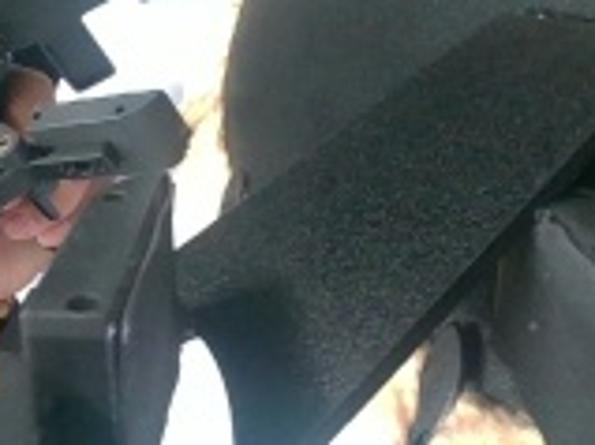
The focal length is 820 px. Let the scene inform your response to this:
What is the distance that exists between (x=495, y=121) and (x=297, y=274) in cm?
2.9

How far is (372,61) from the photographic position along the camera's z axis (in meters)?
0.164

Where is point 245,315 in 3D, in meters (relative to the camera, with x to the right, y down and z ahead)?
(-0.006, 0.010, 0.089)

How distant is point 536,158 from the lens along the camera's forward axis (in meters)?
0.086

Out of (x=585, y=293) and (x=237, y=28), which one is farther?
(x=237, y=28)

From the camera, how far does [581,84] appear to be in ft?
0.301

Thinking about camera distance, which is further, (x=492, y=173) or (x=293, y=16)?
(x=293, y=16)

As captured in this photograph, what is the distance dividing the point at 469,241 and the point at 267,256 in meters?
0.025

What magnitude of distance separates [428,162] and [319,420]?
3.4 centimetres

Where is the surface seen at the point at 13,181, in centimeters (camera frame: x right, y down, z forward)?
(-7.9, -1.1, 22.3)

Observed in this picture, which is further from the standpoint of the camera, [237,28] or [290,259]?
[237,28]

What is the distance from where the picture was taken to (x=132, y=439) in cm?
7.2

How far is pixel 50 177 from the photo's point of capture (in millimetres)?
225

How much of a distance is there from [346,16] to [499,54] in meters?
0.075

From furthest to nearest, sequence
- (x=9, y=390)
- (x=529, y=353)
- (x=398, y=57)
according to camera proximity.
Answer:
(x=398, y=57) → (x=529, y=353) → (x=9, y=390)

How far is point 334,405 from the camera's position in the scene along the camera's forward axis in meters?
0.075

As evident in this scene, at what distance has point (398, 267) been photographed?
84 mm

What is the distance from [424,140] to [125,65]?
1.001 feet

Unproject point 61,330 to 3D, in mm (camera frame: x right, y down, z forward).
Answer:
(-19, 9, 67)

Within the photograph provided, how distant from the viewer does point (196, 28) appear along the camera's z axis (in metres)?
0.313

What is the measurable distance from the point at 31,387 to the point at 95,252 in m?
0.016

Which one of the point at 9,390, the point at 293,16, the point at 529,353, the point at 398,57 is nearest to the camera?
the point at 9,390

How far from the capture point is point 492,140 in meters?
0.092
